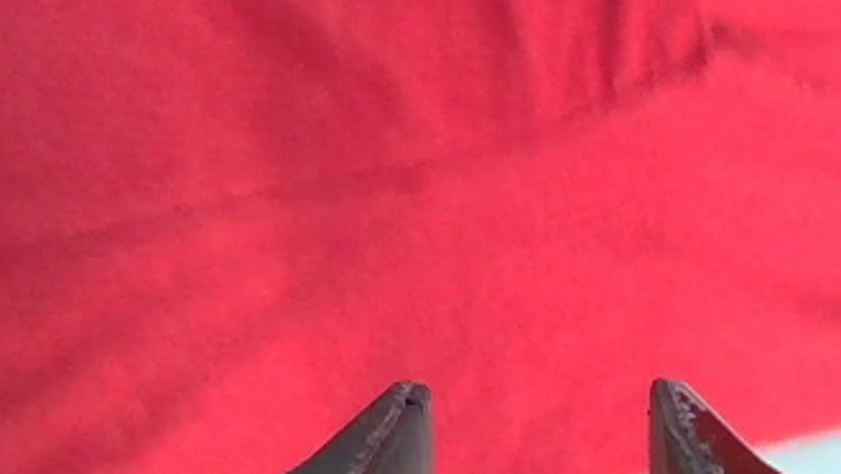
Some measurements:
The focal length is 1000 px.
Lining my fingers up with the red cloth near <215, 49> takes a sideways move of 6.8 cm to the left.
Moving straight along its axis, the tool tip reaches the level of the red cloth near <215, 49> after 9.0 cm.
